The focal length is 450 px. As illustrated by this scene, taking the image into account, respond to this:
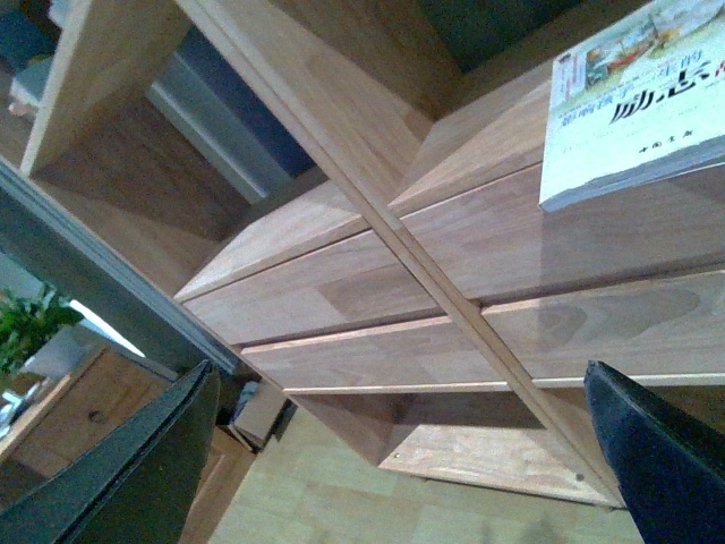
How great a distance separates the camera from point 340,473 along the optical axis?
1.292 metres

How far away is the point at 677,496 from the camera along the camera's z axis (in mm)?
75

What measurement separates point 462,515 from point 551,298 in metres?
0.684

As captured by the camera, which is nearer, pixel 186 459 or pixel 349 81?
pixel 186 459

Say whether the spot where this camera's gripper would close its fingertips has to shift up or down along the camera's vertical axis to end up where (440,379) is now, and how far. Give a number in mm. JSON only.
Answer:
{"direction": "down", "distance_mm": 125}

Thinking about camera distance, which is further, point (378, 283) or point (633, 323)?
point (378, 283)

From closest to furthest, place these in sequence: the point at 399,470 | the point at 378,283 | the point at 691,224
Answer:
the point at 691,224
the point at 378,283
the point at 399,470

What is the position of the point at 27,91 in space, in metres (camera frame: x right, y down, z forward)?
(-0.527, -0.293, 0.703)

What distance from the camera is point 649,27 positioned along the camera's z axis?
32.6 cm

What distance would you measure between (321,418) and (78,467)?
1.036m

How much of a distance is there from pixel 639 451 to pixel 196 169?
101.5 centimetres

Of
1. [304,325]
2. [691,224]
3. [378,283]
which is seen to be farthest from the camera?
[304,325]

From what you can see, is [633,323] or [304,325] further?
[304,325]

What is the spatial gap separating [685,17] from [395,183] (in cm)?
25.9

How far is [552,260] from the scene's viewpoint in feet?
1.319

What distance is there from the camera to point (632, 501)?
0.282 ft

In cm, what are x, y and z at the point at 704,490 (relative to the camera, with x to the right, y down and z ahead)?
(5.3, 3.3, 7.0)

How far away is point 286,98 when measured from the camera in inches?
15.73

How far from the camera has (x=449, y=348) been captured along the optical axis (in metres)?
0.584

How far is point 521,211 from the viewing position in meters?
0.377

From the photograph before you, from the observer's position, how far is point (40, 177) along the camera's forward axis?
0.759m

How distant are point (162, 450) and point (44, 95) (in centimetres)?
66.3

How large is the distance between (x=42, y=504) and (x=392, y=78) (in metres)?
0.526

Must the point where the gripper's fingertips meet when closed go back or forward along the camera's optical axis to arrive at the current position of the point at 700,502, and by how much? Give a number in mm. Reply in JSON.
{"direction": "back", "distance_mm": 30}

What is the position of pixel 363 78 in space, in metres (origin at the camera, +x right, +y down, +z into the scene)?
(0.000, -0.211, 0.477)

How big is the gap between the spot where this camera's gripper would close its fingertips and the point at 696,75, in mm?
278

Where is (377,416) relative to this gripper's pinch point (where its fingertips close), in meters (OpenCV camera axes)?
(0.031, 0.335, 1.060)
